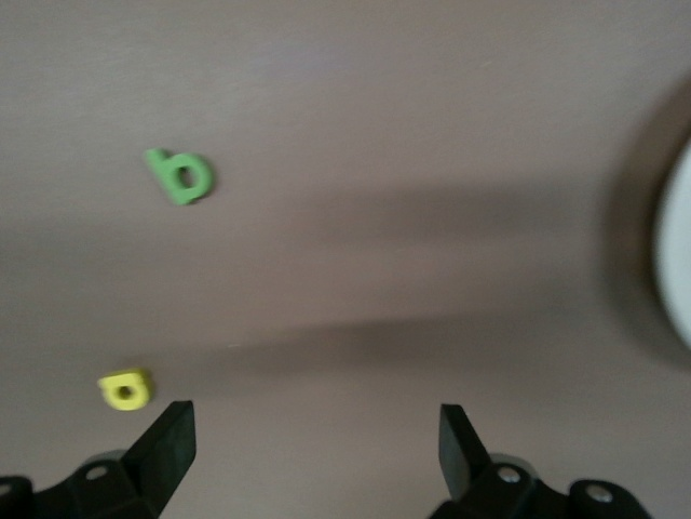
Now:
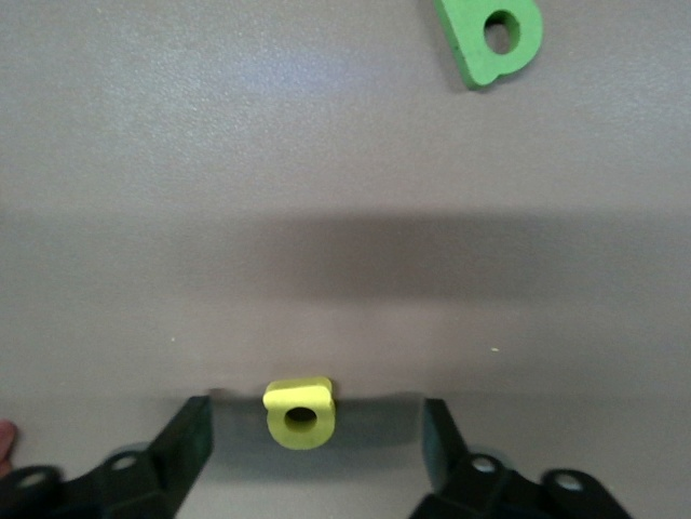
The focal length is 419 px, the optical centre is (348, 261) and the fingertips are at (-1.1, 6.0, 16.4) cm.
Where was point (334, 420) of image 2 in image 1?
[148, 391]
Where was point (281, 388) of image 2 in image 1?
[107, 376]
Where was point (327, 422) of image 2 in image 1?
[140, 393]
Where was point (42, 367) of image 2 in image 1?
out of view
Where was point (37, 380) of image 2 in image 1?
out of view
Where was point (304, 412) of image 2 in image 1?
[128, 388]
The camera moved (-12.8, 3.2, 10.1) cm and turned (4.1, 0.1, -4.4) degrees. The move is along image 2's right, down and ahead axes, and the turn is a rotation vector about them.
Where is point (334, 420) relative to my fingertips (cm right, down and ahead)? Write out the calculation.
Same point in image 1: (148, 391)
Lens distortion: small
Corrected for the turn = (148, 391) rotated by (-4.1, -0.1, 4.4) degrees = (131, 408)
Disparity in x = 131 - 334 = -203 px
Pixels from centre = 131 - 348 = -217 px
Depth = (focal length * move right - pixels from centre * move ahead) / disparity = (419 * (-12.8) - (-217) * 10.1) / (-203) = (-5363.2 - (-2191.7)) / (-203) = -3171.5 / (-203) = 15.6 cm
Right of the camera = (x - centre x) * depth / focal length = (334 - 348) * 15.6 / 419 = -0.5 cm
Down from the camera = (y - centre y) * depth / focal length = (420 - 261) * 15.6 / 419 = 5.9 cm
Offset = (right, down, depth) - fingertips = (-0.5, 5.9, 15.6) - (-1.1, 6.0, 16.4) = (0.6, -0.1, -0.8) cm
Between the fingers? yes
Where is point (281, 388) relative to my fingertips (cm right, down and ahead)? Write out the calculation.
Same point in image 1: (107, 376)
Lens distortion: small
Corrected for the turn = (107, 376) rotated by (-4.1, -0.1, 4.4) degrees = (91, 390)
Disparity in x = 91 - 281 = -190 px
Pixels from centre = 91 - 348 = -257 px
Depth = (focal length * move right - pixels from centre * move ahead) / disparity = (419 * (-12.8) - (-257) * 10.1) / (-190) = (-5363.2 - (-2595.7)) / (-190) = -2767.5 / (-190) = 14.6 cm
Right of the camera = (x - centre x) * depth / focal length = (281 - 348) * 14.6 / 419 = -2.3 cm
Down from the camera = (y - centre y) * depth / focal length = (388 - 261) * 14.6 / 419 = 4.4 cm
Offset = (right, down, depth) - fingertips = (-2.3, 4.4, 14.6) - (-1.1, 6.0, 16.4) = (-1.2, -1.6, -1.8) cm
Between the fingers? maybe
